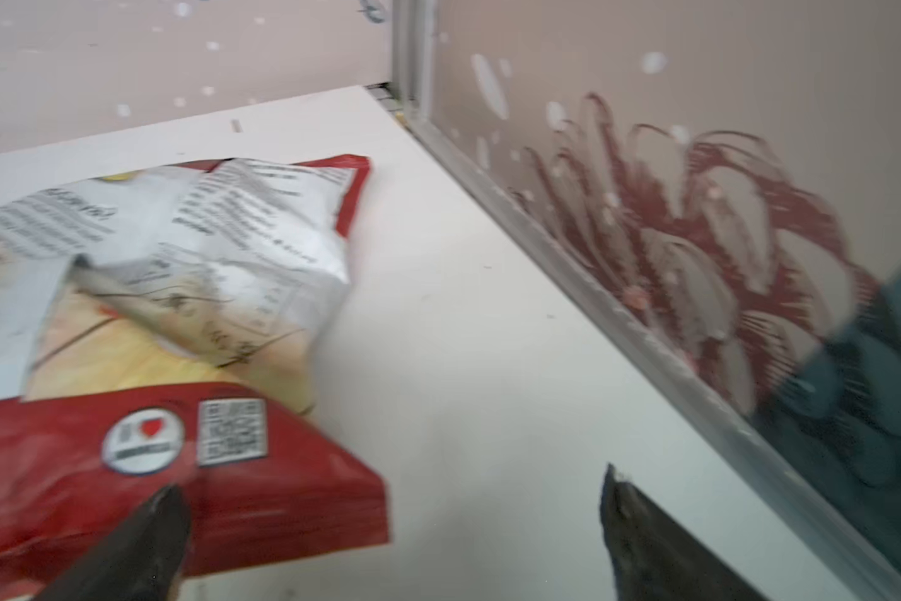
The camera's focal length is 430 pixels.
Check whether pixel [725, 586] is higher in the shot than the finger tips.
no
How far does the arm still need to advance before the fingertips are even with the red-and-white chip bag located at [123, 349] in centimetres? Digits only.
3.1
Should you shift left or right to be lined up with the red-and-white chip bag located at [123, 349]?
left
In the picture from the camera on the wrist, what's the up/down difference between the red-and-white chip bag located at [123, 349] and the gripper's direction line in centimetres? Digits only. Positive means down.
-1.6
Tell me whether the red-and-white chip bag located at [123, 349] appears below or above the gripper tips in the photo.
above
